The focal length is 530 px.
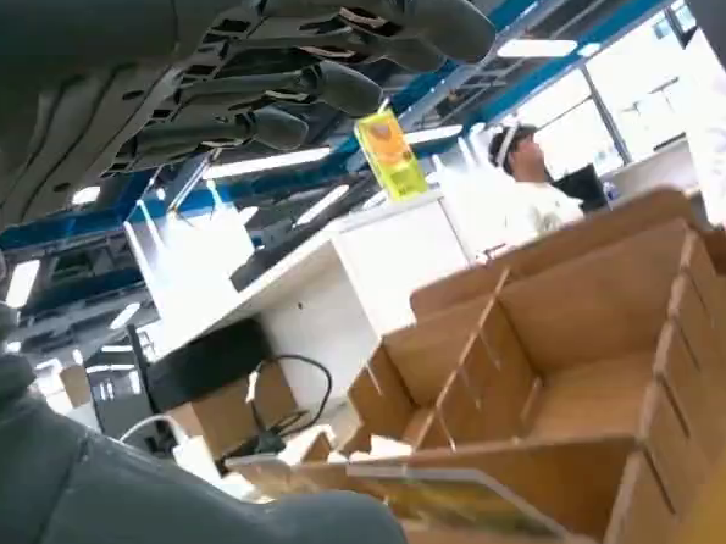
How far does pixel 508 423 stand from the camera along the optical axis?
0.862 ft

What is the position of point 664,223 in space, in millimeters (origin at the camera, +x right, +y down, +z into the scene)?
(133, -21, 227)

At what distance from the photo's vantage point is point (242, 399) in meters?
1.101

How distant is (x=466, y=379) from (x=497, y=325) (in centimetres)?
4.0

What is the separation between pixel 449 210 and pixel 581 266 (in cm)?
45.1

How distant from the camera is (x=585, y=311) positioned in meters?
0.260

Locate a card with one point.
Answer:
(454, 503)

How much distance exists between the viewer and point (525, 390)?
27.7cm

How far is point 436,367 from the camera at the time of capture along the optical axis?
33.1 cm

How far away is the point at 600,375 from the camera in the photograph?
0.256 metres

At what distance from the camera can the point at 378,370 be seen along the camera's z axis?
13.67 inches

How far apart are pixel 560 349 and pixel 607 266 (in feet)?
0.174

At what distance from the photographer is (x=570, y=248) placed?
0.859 ft

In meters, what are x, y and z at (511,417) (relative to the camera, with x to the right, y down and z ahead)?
(0.076, 0.075, 0.265)
